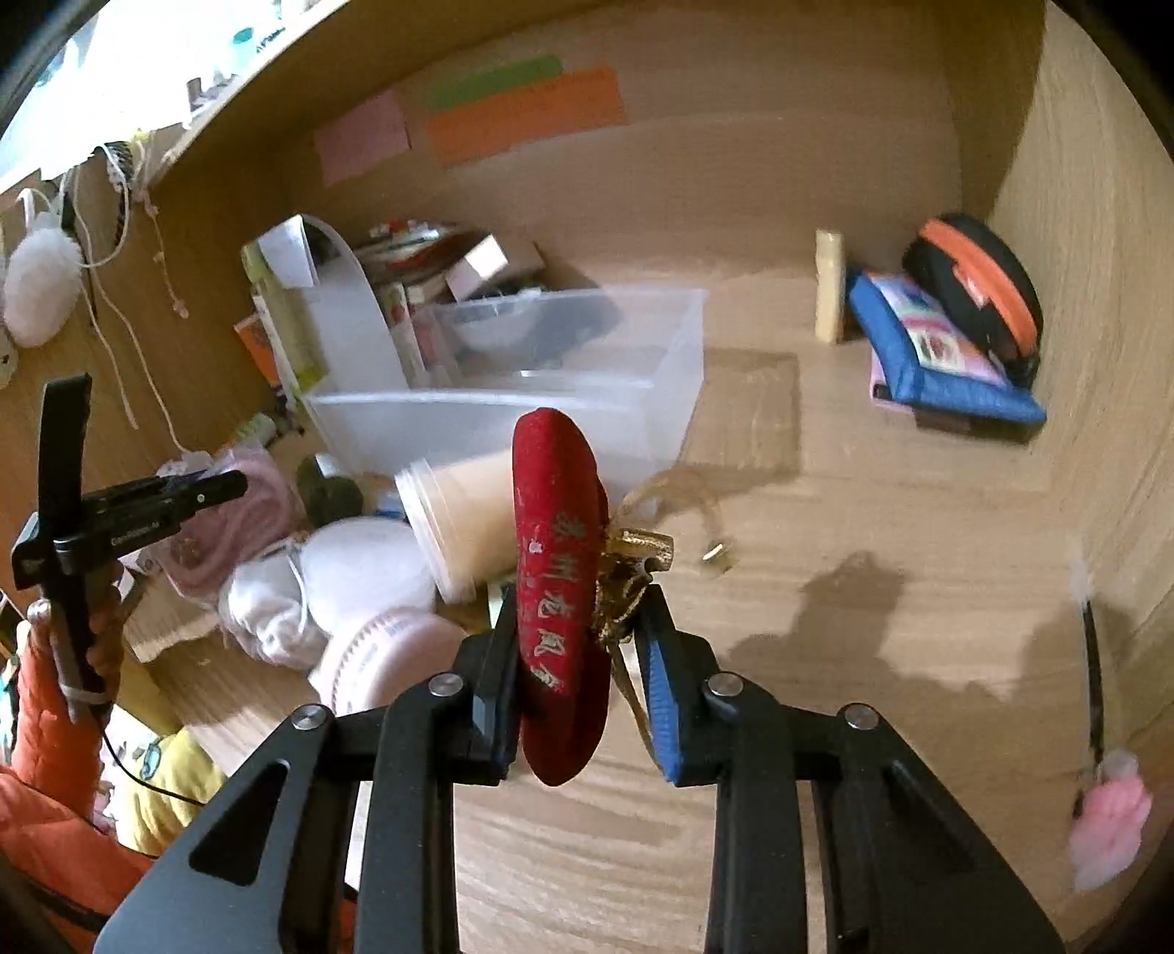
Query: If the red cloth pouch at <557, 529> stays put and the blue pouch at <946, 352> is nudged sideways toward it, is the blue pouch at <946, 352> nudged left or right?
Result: left
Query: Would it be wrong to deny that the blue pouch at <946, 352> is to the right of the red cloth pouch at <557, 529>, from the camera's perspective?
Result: yes
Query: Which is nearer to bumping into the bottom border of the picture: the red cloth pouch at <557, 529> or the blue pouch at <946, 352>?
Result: the red cloth pouch
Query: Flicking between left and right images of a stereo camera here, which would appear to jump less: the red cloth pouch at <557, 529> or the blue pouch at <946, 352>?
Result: the blue pouch
